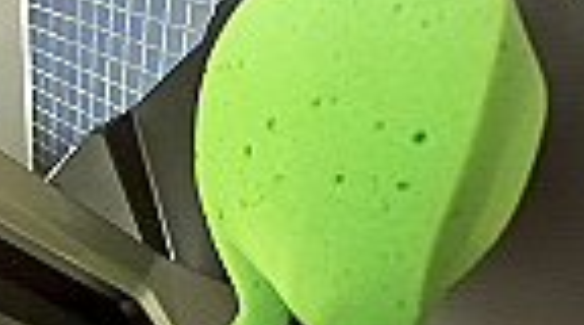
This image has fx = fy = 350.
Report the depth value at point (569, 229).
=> Its depth is about 0.198 metres.
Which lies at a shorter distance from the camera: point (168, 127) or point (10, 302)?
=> Point (10, 302) is nearer.
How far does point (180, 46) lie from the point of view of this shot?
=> Somewhere near 0.659 metres.
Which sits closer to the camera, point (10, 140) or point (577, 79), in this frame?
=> Looks like point (577, 79).
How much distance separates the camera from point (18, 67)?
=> Point (18, 67) sits about 0.896 metres away.
